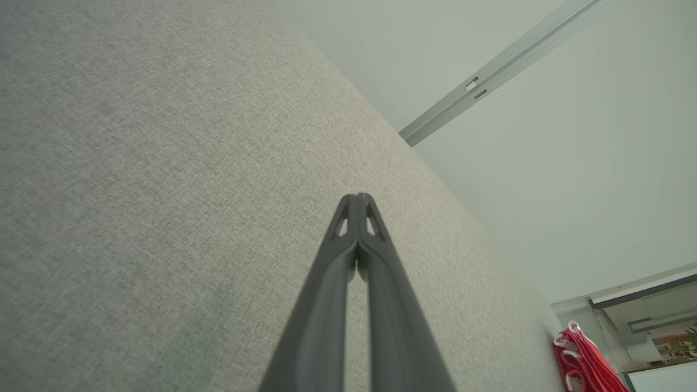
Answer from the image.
Query: Looking at this photo, is the spot at pixel (361, 308) or the spot at pixel (514, 110) farther from where the picture was taken?
Result: the spot at pixel (514, 110)
Query: How much distance lies between the spot at pixel (159, 291) and the spot at pixel (531, 28), point to point?
Result: 76.6 centimetres
Query: How far does the camera sit from the spot at pixel (245, 267)?
Result: 15.5 centimetres
Query: what is distance of the spot at pixel (531, 28) to the camera
Result: 56.7 centimetres
Query: For this image, determine the depth of the spot at pixel (159, 291).
Result: 12.3 centimetres
Query: Do you think the spot at pixel (437, 226) or the spot at pixel (285, 130) is closer to the camera?
Result: the spot at pixel (285, 130)
